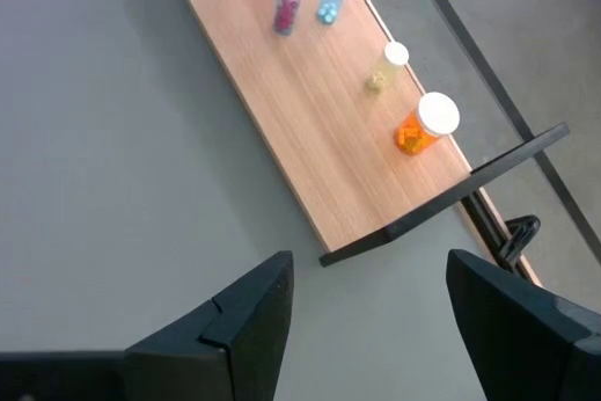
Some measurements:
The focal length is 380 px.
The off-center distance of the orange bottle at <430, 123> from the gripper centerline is 7.3 centimeters right.
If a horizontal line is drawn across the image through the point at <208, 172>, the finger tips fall below it.
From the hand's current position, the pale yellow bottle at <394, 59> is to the right.
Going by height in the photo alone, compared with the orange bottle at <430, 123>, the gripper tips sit lower.
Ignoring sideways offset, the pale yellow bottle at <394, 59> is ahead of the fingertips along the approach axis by 30.6 centimeters.
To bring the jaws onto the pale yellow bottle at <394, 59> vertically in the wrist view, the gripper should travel 6.1 centimeters up.
